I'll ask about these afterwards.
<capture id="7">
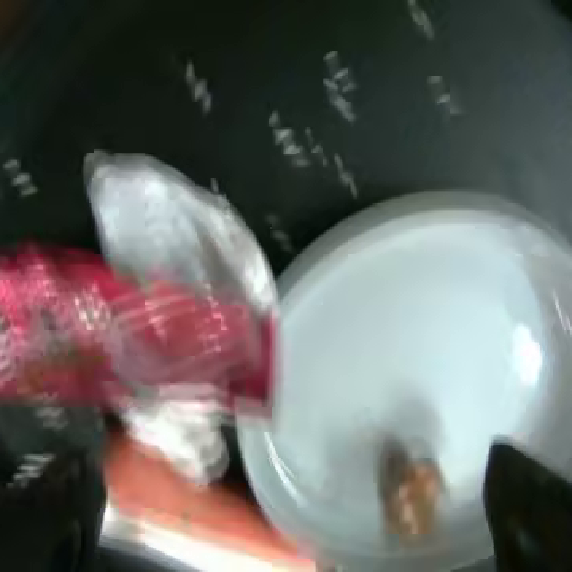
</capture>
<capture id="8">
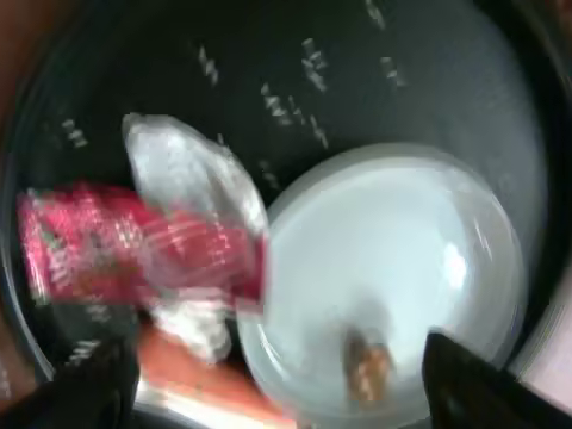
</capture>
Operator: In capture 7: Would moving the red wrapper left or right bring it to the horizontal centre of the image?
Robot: right
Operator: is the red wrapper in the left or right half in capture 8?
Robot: left
